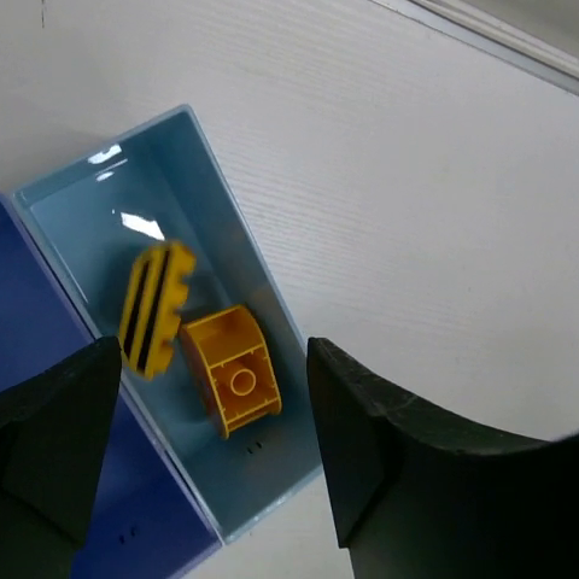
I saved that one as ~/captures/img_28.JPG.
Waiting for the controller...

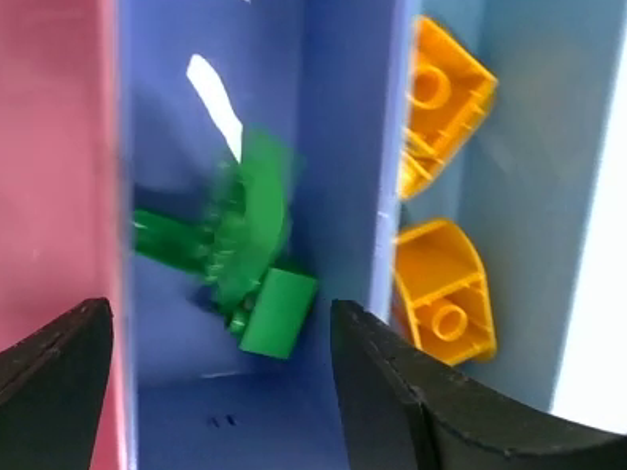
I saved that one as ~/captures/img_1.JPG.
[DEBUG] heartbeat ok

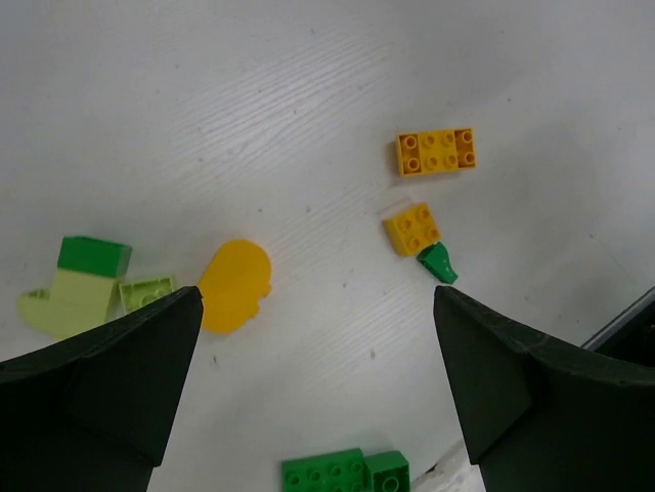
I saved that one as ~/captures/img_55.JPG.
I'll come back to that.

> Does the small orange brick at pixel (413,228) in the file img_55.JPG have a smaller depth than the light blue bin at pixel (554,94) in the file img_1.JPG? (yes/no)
No.
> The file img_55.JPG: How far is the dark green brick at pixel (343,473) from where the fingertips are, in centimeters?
About 21.7 cm.
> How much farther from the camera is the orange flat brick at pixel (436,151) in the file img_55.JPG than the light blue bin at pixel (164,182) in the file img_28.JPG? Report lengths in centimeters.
5.9 cm.
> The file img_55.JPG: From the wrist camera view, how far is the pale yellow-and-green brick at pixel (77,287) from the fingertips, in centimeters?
About 16.4 cm.
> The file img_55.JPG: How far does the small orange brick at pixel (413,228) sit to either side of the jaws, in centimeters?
6.8 cm to the right.
